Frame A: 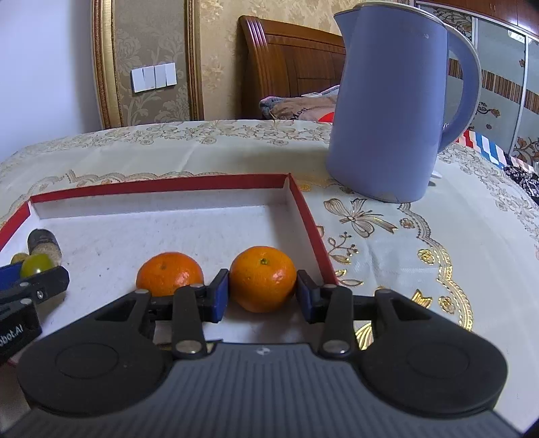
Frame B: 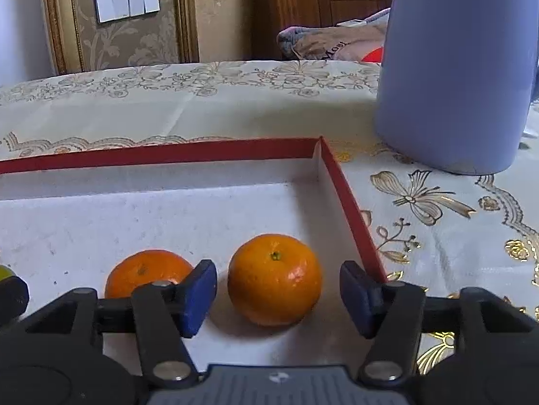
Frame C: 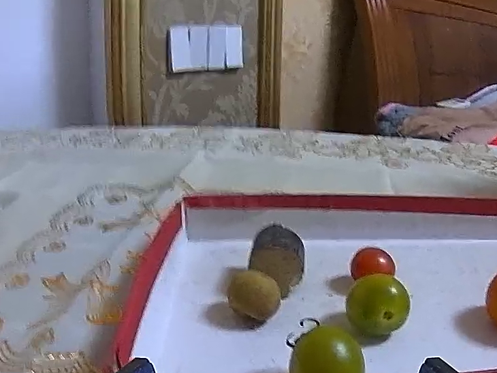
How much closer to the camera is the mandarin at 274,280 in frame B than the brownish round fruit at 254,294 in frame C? 125 mm.
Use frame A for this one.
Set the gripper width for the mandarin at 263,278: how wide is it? 36 mm.
